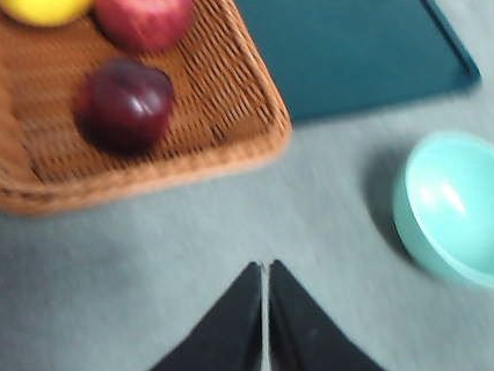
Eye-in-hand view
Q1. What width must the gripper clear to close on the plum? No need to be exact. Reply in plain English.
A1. The width of the plum is 6 cm.

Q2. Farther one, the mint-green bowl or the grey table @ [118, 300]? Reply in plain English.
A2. Between the grey table and the mint-green bowl, the one that lies farther from the camera is the mint-green bowl.

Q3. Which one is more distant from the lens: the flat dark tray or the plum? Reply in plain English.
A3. Out of the flat dark tray and the plum, the one further from the camera is the flat dark tray.

